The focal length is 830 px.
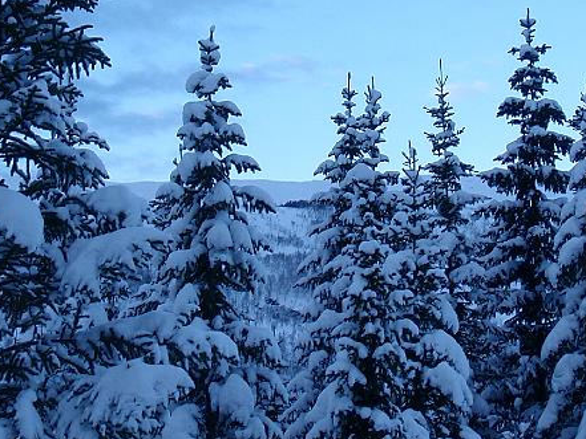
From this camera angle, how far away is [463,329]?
24276 millimetres

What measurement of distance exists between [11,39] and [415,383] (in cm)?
1289

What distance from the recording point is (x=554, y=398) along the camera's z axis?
21.6 meters

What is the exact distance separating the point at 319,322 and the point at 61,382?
10946 mm

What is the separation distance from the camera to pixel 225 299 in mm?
19704

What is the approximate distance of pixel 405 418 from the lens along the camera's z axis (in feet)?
60.4

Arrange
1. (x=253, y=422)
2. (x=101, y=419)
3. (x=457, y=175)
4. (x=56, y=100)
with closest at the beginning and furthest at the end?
(x=101, y=419), (x=56, y=100), (x=253, y=422), (x=457, y=175)

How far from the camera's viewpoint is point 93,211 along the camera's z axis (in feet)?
31.4

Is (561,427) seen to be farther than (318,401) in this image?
Yes

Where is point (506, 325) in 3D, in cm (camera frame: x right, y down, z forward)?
(628, 309, 2424)

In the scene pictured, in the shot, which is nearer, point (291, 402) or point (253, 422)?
point (253, 422)

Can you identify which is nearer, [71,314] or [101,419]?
[101,419]

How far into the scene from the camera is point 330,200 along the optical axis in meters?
21.4

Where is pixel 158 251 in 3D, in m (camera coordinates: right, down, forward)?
(-1.41, 0.32, 9.07)

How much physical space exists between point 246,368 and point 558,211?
9.77 meters

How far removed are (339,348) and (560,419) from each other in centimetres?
747

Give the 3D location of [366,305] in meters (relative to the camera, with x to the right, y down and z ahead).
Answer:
(1.67, 1.91, 18.88)

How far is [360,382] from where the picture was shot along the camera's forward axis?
18400 mm

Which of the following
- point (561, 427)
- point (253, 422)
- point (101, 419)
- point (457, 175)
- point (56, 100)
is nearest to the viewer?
point (101, 419)

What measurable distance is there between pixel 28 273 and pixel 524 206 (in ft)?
55.3

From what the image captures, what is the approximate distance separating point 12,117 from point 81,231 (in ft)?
5.49

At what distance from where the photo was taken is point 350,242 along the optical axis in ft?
67.4

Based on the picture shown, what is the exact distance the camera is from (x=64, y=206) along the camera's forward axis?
1002cm
